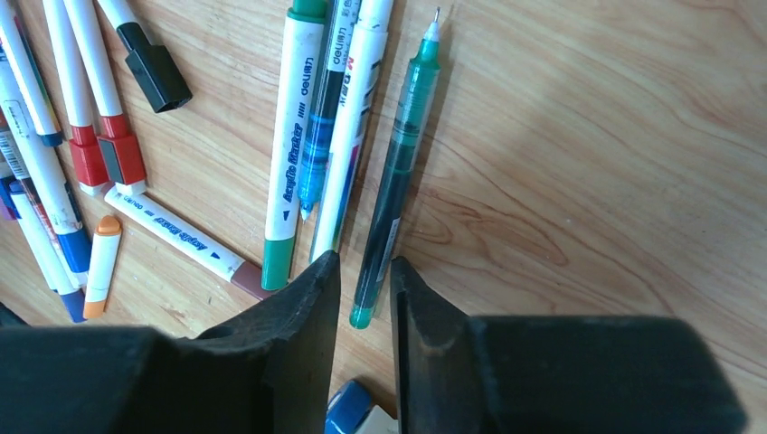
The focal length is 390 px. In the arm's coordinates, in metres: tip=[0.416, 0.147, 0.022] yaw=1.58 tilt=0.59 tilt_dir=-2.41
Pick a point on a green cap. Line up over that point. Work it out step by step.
Green cap: at (278, 249)
Where the gripper would land: (364, 261)
Offset right in the image ≈ -0.040 m
Offset up in the image ≈ -0.003 m
Image right, in the arm's axes = (cos(yaw), sin(yaw)) = (cos(1.58), sin(1.58)) = (-0.009, 1.000)
Image up, in the arm's axes = (-sin(yaw), cos(yaw)) = (-1.000, -0.009)
Move = offset right × image right + offset up × image up = -0.040 × (-0.009, 1.000) + (-0.003) × (-1.000, -0.009) = (0.003, -0.040) m
New position = tip + move = (0.416, 0.147) + (0.003, -0.040) = (0.419, 0.107) m
Length of the move = √(0.003² + (-0.040)²) = 0.040 m
Lined up before the move (within 0.02 m)? 0.040 ≥ 0.02, so no
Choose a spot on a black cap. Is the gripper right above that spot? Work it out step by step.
Black cap: at (150, 62)
Where the gripper would land: (364, 261)
Offset right in the image ≈ -0.089 m
Offset up in the image ≈ 0.071 m
Image right, in the arm's axes = (cos(yaw), sin(yaw)) = (cos(1.58), sin(1.58)) = (-0.009, 1.000)
Image up, in the arm's axes = (-sin(yaw), cos(yaw)) = (-1.000, -0.009)
Move = offset right × image right + offset up × image up = -0.089 × (-0.009, 1.000) + 0.071 × (-1.000, -0.009) = (-0.070, -0.090) m
New position = tip + move = (0.416, 0.147) + (-0.070, -0.090) = (0.346, 0.057) m
Length of the move = √((-0.070)² + (-0.090)²) = 0.114 m
Lined up (within 0.02 m)? 0.114 ≥ 0.02, so no
